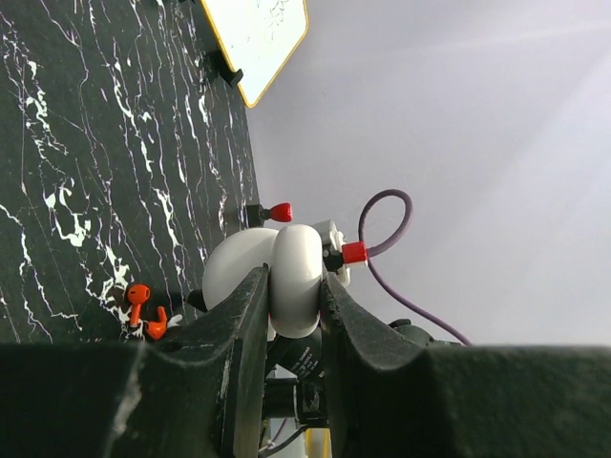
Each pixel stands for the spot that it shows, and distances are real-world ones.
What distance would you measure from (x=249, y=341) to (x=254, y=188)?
654 mm

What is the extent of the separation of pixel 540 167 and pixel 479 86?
7.82 inches

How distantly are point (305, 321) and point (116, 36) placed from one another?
0.31 meters

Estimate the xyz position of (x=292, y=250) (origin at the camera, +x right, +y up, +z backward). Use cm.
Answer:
(-0.2, -0.7, -14.1)

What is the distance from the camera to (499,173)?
2.412ft

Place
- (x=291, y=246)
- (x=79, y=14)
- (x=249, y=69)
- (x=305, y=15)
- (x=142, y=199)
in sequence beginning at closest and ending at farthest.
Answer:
(x=291, y=246) → (x=79, y=14) → (x=142, y=199) → (x=249, y=69) → (x=305, y=15)

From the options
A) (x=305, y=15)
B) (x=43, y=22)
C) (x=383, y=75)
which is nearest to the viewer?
(x=43, y=22)

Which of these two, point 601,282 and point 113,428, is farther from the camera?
point 601,282

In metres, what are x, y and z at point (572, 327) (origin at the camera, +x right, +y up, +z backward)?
(0.586, -0.206, -0.792)

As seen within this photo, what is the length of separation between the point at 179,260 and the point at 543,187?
70.6cm

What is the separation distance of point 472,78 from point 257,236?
70.3 centimetres

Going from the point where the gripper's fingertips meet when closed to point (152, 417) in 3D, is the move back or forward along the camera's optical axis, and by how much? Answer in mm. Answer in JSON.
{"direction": "back", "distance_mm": 104}

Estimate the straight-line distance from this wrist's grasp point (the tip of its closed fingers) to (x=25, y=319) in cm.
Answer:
15.9

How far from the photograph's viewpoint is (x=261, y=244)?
16.3cm

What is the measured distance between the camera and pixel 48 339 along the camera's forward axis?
21.5cm

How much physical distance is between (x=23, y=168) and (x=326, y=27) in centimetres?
65.7

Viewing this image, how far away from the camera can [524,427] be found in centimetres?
2.9

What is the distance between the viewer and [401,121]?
74.0cm

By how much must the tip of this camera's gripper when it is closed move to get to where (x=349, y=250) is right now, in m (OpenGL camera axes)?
(0.043, 0.004, -0.152)

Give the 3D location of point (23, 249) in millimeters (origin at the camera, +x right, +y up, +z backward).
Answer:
(-153, -10, -205)

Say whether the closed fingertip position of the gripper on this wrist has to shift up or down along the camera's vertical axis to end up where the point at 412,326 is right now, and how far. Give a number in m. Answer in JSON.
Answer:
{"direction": "down", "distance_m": 0.058}

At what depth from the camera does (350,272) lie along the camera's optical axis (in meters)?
0.84

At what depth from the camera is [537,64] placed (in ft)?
2.23

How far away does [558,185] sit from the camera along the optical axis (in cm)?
72.5

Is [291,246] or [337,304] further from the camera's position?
[291,246]

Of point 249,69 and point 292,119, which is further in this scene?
point 292,119

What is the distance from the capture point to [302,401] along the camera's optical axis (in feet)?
1.91
